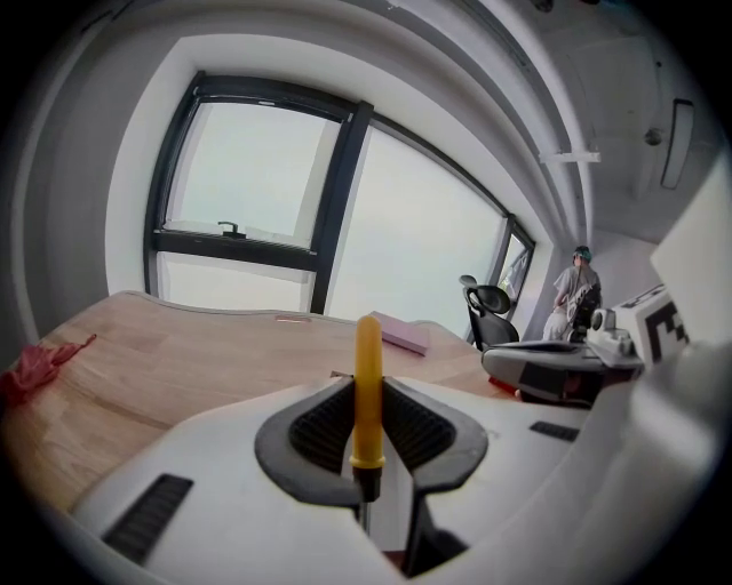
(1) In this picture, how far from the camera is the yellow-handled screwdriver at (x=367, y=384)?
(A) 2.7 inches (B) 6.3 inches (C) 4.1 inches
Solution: (C) 4.1 inches
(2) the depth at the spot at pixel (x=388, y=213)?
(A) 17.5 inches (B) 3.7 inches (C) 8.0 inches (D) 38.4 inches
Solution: (D) 38.4 inches
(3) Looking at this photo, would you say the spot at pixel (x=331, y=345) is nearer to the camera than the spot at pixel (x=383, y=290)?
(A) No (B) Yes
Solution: (B) Yes
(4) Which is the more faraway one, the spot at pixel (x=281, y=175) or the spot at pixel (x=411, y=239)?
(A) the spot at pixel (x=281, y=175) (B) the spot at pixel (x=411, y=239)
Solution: (B) the spot at pixel (x=411, y=239)
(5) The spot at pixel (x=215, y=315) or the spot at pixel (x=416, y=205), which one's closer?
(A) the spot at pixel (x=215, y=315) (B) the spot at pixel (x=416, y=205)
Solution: (A) the spot at pixel (x=215, y=315)
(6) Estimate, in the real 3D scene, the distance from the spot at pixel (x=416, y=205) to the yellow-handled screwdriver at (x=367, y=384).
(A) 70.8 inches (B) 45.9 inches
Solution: (B) 45.9 inches
